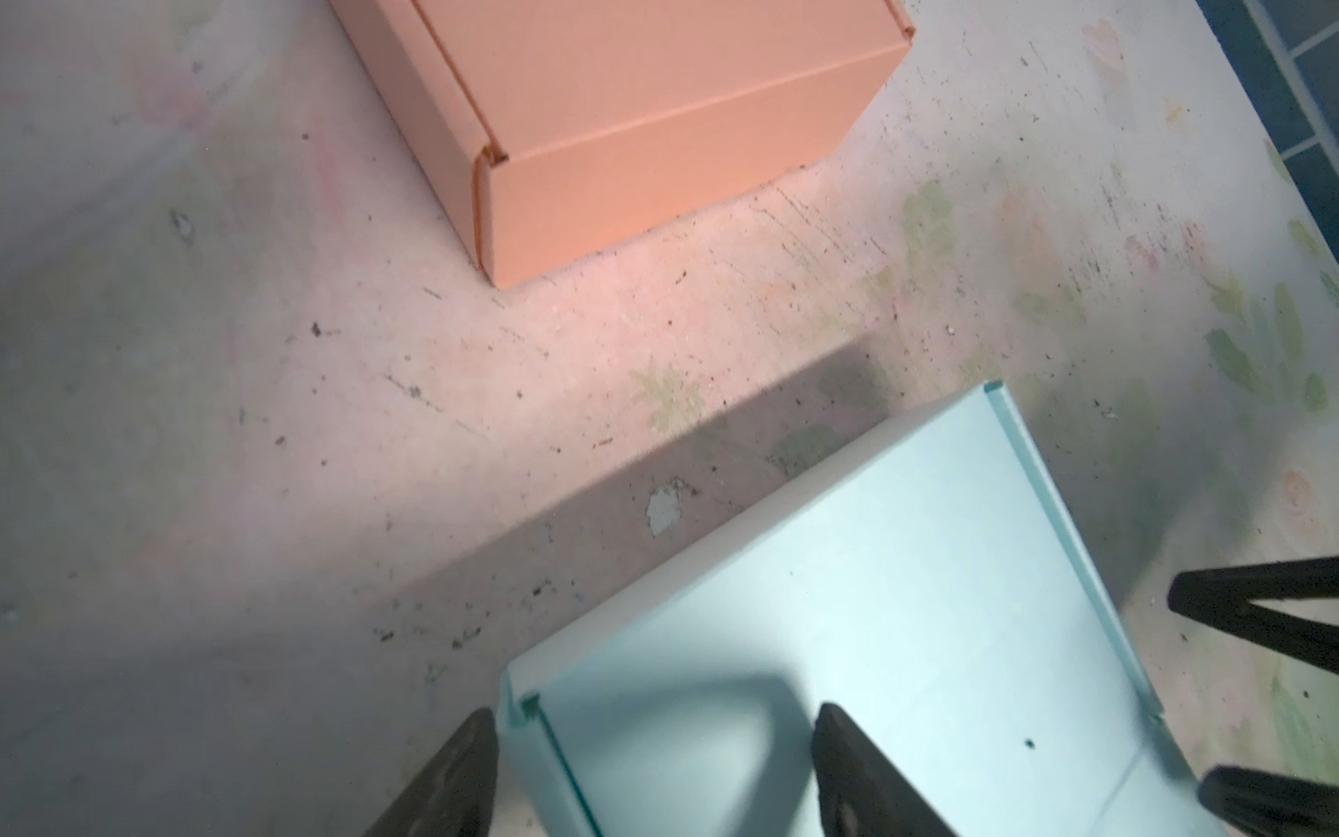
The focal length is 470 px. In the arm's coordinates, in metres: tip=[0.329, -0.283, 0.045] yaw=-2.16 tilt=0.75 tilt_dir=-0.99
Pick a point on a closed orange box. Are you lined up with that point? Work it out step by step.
Closed orange box: at (653, 109)
Where the gripper would land, going straight down: (647, 730)
Error right in the picture ≈ -0.001 m
Error up in the picture ≈ 0.129 m
Picture right, in the arm's axes = (cos(yaw), sin(yaw)) = (cos(-2.16), sin(-2.16)) = (-0.556, -0.831)
Picture up, in the arm's axes = (-sin(yaw), cos(yaw)) = (0.831, -0.556)
Move = error right × picture right + error up × picture up = -0.001 × (-0.556, -0.831) + 0.129 × (0.831, -0.556) = (0.108, -0.071) m
Goal = tip + move = (0.329, -0.283) + (0.108, -0.071) = (0.437, -0.354) m
Length of the move = √(0.108² + (-0.071)²) = 0.129 m
Lined up (within 0.02 m)? 0.129 ≥ 0.02, so no
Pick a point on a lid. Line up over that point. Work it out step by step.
Lid: at (905, 616)
Where the gripper would land, going straight down: (647, 730)
Error right in the picture ≈ 0.063 m
Error up in the picture ≈ 0.018 m
Picture right, in the arm's axes = (cos(yaw), sin(yaw)) = (cos(-2.16), sin(-2.16)) = (-0.556, -0.831)
Picture up, in the arm's axes = (-sin(yaw), cos(yaw)) = (0.831, -0.556)
Move = error right × picture right + error up × picture up = 0.063 × (-0.556, -0.831) + 0.018 × (0.831, -0.556) = (-0.020, -0.062) m
Goal = tip + move = (0.329, -0.283) + (-0.020, -0.062) = (0.309, -0.345) m
Length of the move = √((-0.020)² + (-0.062)²) = 0.065 m
Lined up before the move (within 0.02 m)? 0.065 ≥ 0.02, so no
